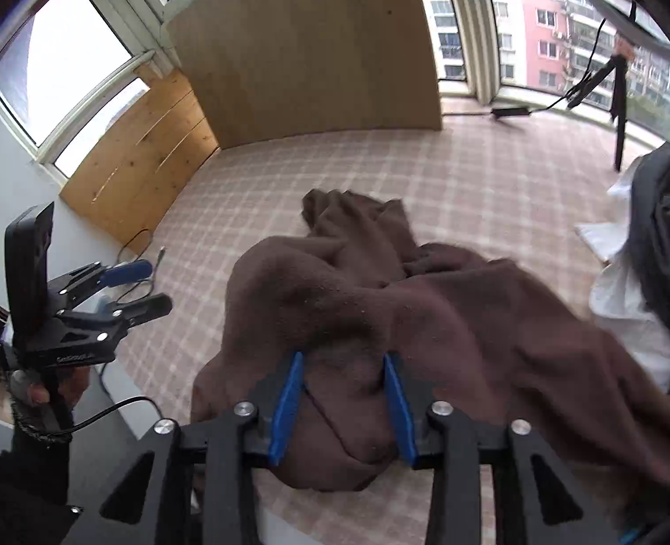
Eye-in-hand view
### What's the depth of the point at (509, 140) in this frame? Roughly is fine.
30 cm

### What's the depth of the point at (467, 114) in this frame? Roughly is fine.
35 cm

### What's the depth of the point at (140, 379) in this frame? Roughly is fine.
37 cm

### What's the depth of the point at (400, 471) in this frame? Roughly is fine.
18 cm

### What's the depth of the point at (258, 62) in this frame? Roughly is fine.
39 cm

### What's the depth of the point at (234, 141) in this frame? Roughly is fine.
61 cm

